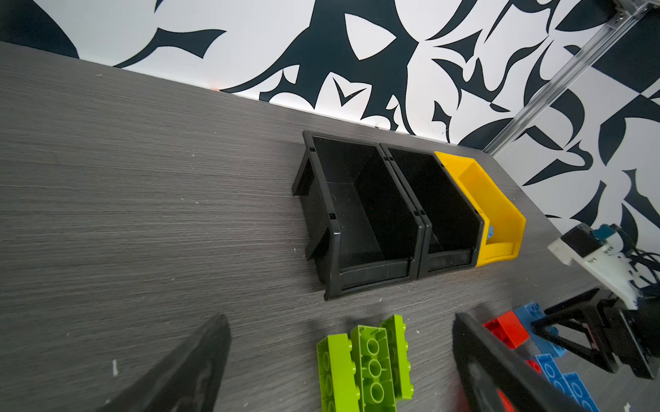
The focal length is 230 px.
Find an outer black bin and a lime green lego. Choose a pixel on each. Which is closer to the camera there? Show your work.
Outer black bin: pixel (365, 225), depth ≈ 34.2 cm
Lime green lego: pixel (340, 392), depth ≈ 17.7 cm
Comparison: 17.7 < 34.2
Answer: lime green lego
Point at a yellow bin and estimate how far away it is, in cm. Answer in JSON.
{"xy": [500, 215], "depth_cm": 40.4}
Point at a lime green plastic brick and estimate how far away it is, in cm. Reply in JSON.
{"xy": [370, 354], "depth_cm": 21.1}
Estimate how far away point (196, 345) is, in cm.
7.7
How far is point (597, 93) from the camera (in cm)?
64.2
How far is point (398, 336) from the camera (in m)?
0.224
